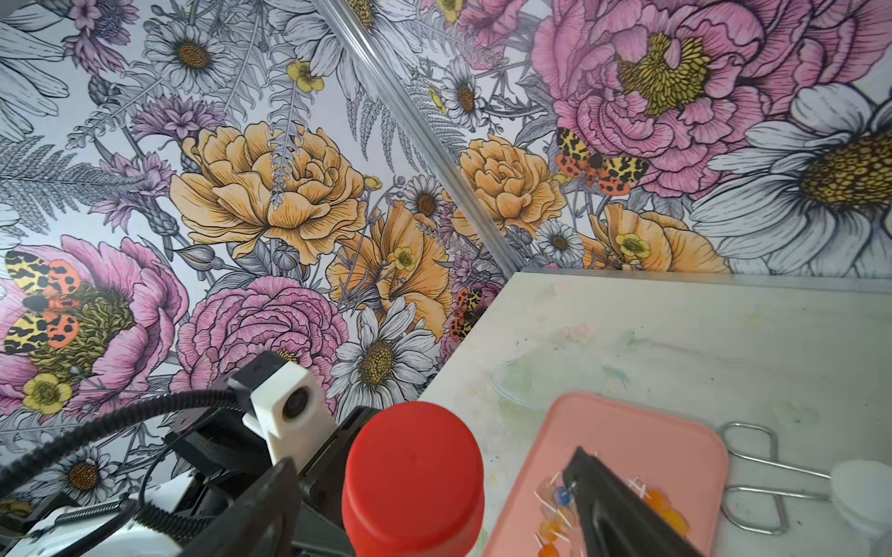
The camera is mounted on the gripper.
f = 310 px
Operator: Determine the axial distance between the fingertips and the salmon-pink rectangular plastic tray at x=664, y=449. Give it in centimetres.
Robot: 20.1
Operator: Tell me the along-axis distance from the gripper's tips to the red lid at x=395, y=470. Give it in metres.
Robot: 0.011
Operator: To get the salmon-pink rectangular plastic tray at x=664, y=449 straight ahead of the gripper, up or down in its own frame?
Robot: down
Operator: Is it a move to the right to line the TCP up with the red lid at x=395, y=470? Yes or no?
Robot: No.
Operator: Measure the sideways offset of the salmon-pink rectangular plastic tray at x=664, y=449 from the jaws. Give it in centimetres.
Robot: right: 27.7
